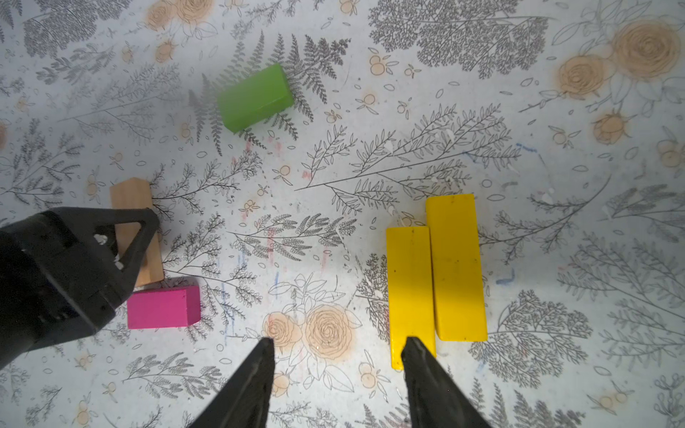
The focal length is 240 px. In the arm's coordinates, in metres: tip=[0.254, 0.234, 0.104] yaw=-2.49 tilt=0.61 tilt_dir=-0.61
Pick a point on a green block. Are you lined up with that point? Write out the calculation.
Green block: pixel (253, 98)
Where the gripper would land if it went straight down: (365, 298)
Gap right in the picture ≈ -0.089 m
Gap up in the picture ≈ 0.150 m
Picture right, in the arm's axes = (cos(yaw), sin(yaw)) = (cos(-2.49), sin(-2.49)) = (-0.795, -0.606)
Picture up, in the arm's axes = (-sin(yaw), cos(yaw)) = (0.606, -0.795)
Move = gap right × picture right + gap up × picture up = -0.089 × (-0.795, -0.606) + 0.150 × (0.606, -0.795) = (0.162, -0.065) m
Target = tip + move = (0.254, 0.234) + (0.162, -0.065) = (0.416, 0.169) m
Length of the move = √(0.162² + (-0.065)²) = 0.175 m
Lined up (within 0.02 m)? 0.175 ≥ 0.02, so no
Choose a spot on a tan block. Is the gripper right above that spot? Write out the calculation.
Tan block: pixel (131, 200)
Where the gripper would land if it went straight down: (365, 298)
Gap right in the picture ≈ -0.210 m
Gap up in the picture ≈ 0.073 m
Picture right, in the arm's axes = (cos(yaw), sin(yaw)) = (cos(-2.49), sin(-2.49)) = (-0.795, -0.606)
Picture up, in the arm's axes = (-sin(yaw), cos(yaw)) = (0.606, -0.795)
Move = gap right × picture right + gap up × picture up = -0.210 × (-0.795, -0.606) + 0.073 × (0.606, -0.795) = (0.211, 0.069) m
Target = tip + move = (0.254, 0.234) + (0.211, 0.069) = (0.465, 0.303) m
Length of the move = √(0.211² + 0.069²) = 0.222 m
Lined up (within 0.02 m)? 0.222 ≥ 0.02, so no
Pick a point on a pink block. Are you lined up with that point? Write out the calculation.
Pink block: pixel (163, 307)
Where the gripper would land if it went straight down: (365, 298)
Gap right in the picture ≈ -0.165 m
Gap up in the picture ≈ -0.012 m
Picture right, in the arm's axes = (cos(yaw), sin(yaw)) = (cos(-2.49), sin(-2.49)) = (-0.795, -0.606)
Picture up, in the arm's axes = (-sin(yaw), cos(yaw)) = (0.606, -0.795)
Move = gap right × picture right + gap up × picture up = -0.165 × (-0.795, -0.606) + (-0.012) × (0.606, -0.795) = (0.124, 0.110) m
Target = tip + move = (0.254, 0.234) + (0.124, 0.110) = (0.378, 0.344) m
Length of the move = √(0.124² + 0.110²) = 0.166 m
Lined up (within 0.02 m)? 0.166 ≥ 0.02, so no
